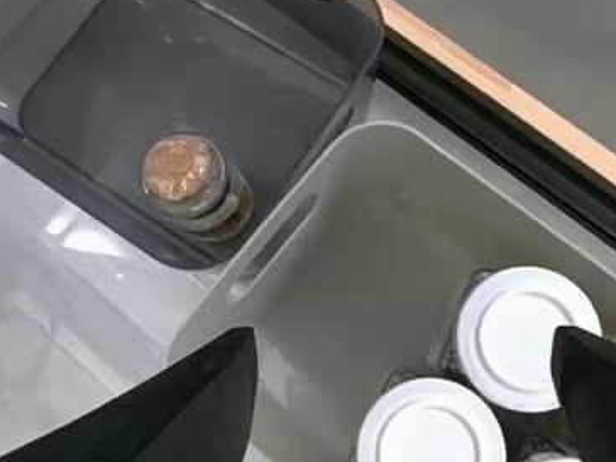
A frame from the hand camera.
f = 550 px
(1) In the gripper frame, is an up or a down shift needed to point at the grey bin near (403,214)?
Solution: down
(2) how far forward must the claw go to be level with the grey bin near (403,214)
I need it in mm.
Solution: 185 millimetres
